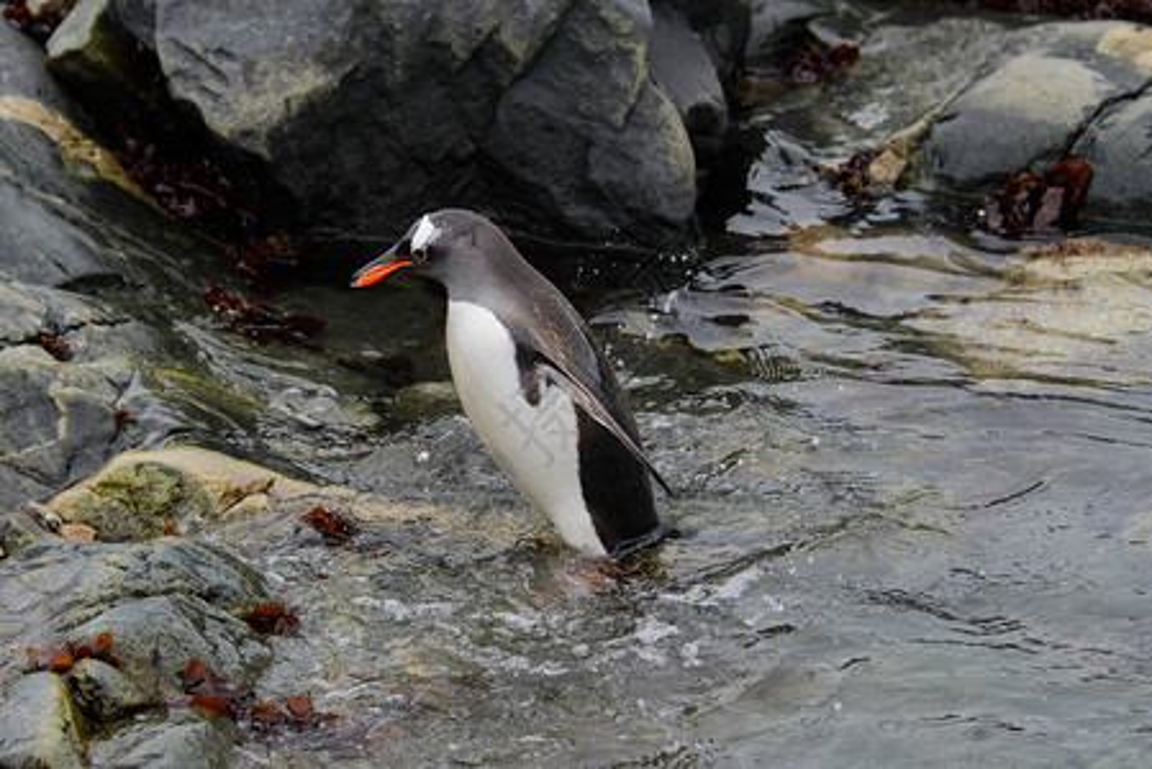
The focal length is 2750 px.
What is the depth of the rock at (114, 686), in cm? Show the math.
Edges: (72, 694), (149, 694)
True size ≈ 22.0 cm
Apparent size = 149 - 72 = 77 px
Depth = focal length · true size / apparent size = 2750 · 22.0 / 77 = 785.7 cm
